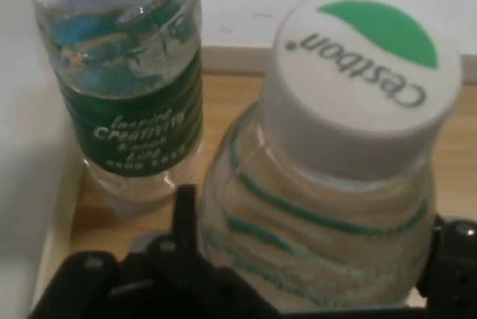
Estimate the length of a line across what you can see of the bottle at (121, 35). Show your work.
Actual size ≈ 5.7 cm
Endpoints: (41, 37), (199, 35)
Apparent size = √((199 - 41)² + (37 - 35)²) = 158 px
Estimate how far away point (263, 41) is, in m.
0.364
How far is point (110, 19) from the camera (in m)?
0.194
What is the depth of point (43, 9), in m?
0.201
